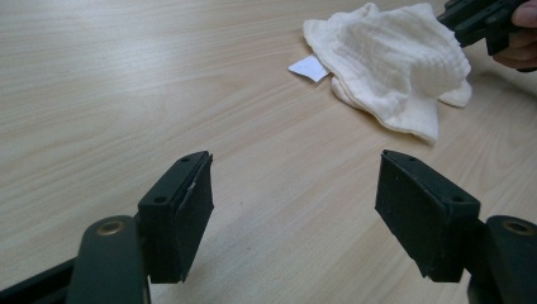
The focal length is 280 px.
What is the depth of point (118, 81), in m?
0.187
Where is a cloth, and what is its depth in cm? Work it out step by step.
Location: (391, 70)
Edges: (338, 98), (453, 35)
Apparent size = √((453 - 338)² + (98 - 35)²) = 131 px
Physical size ≈ 9.9 cm
Depth = focal length × physical size / apparent size = 280 × 9.9 / 131 = 21.2 cm
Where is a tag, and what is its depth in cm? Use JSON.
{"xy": [308, 69], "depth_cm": 24.6}
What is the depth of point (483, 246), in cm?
6.2
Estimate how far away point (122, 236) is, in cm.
6.1
